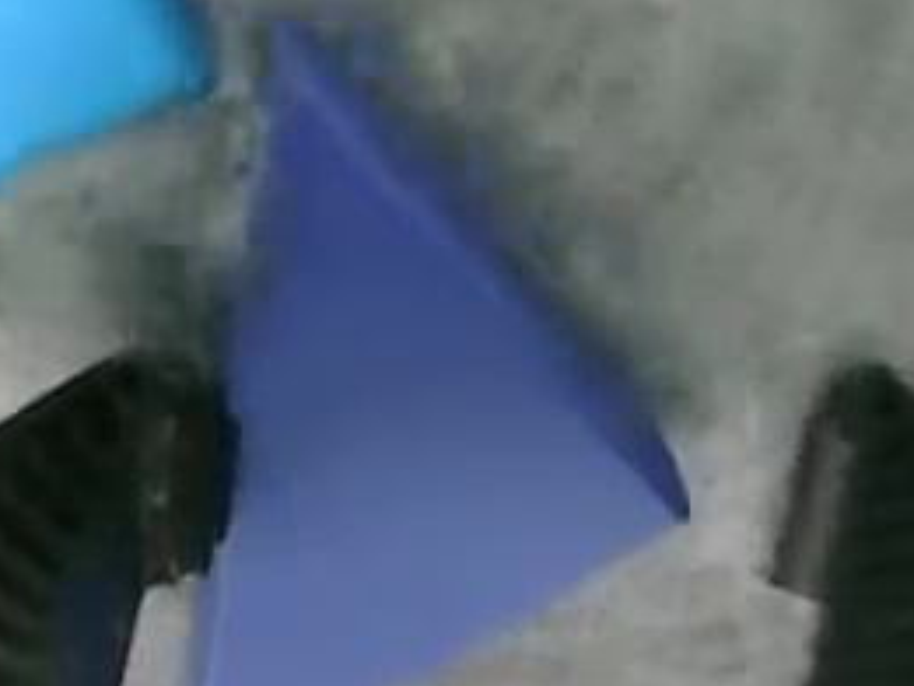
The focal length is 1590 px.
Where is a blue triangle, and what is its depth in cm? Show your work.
Pixel: (442, 463)
Endpoints: (234, 413), (672, 467)
Size in pixels = √((672 - 234)² + (467 - 413)²) = 441 px
Actual size ≈ 3.1 cm
Depth = focal length · actual size / size in pixels = 1590 · 3.1 / 441 = 11.2 cm
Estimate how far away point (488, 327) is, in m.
0.103
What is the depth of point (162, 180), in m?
0.106
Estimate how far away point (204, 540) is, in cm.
11.2
